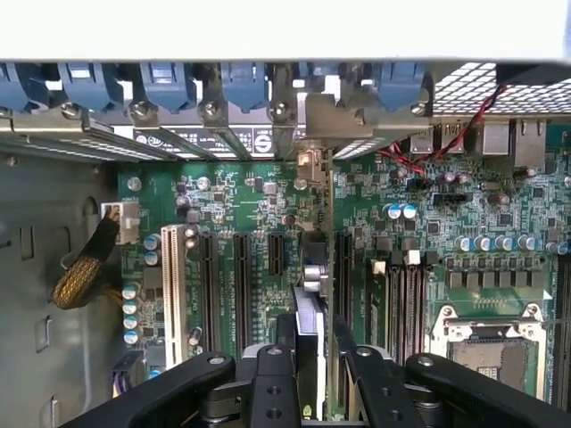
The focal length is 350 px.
the green motherboard @ 250,214 or pixel 45,174 nearer to camera
Answer in a sentence. Pixel 45,174 is closer.
Which sits closer to the camera, pixel 32,295 or the CPU socket @ 495,352, in this frame? Answer in a sentence. Pixel 32,295 is closer.
What's the range from the camera to pixel 525,216? In centimetres, please. Tell me briefly. 21.7 cm, roughly.
Of pixel 80,292 and pixel 95,392, which has the smaller depth? Answer in a sentence. Pretty sure it's pixel 80,292.
between pixel 137,80 and pixel 240,331 which is further from camera
Answer in a sentence. Pixel 240,331 is the more distant one.
